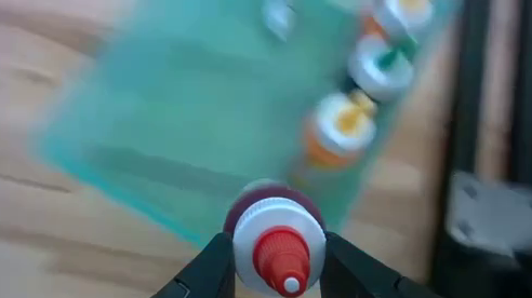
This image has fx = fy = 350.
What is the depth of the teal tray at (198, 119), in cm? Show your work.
True span: about 17.6 cm
Opposite edges: (114, 38), (299, 145)
Apparent span = sqrt((299 - 114)^2 + (145 - 38)^2) = 214 px
Distance from the camera = focal length * true span / apparent span = 350 * 17.6 / 214 = 28.8 cm
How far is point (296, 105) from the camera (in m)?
0.291
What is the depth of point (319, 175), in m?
0.282
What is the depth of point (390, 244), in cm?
27.7
